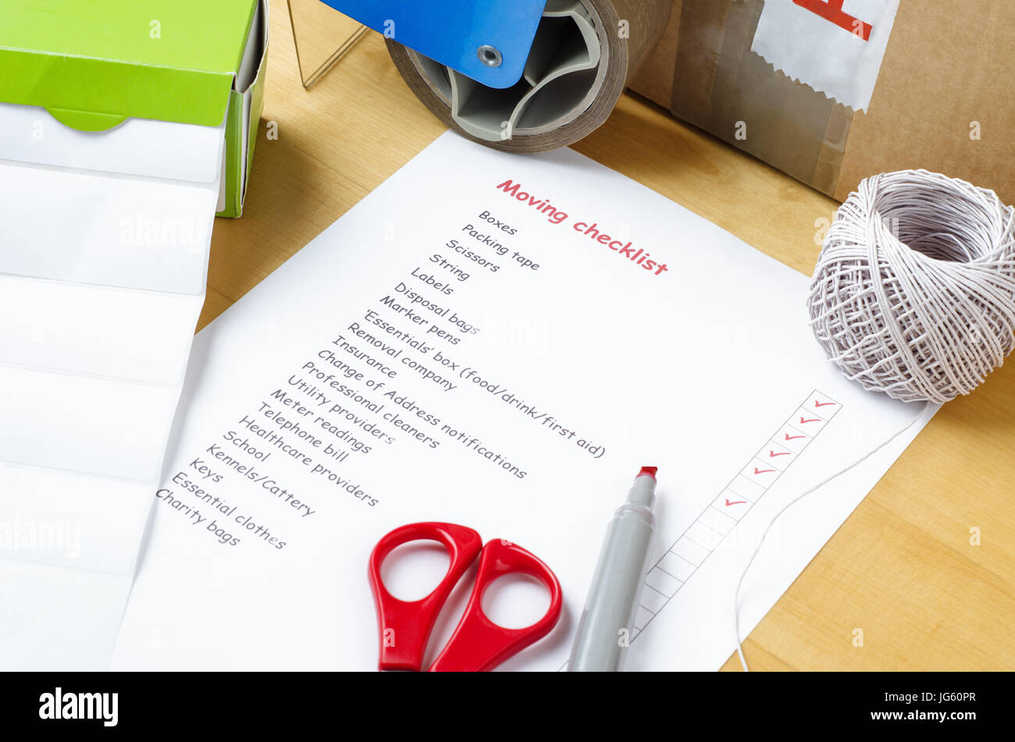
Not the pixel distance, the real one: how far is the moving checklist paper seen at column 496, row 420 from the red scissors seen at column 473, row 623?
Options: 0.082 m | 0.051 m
0.082 m
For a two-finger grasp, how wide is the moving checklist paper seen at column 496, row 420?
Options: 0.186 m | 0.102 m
0.186 m
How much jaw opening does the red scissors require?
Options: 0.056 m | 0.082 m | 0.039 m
0.056 m
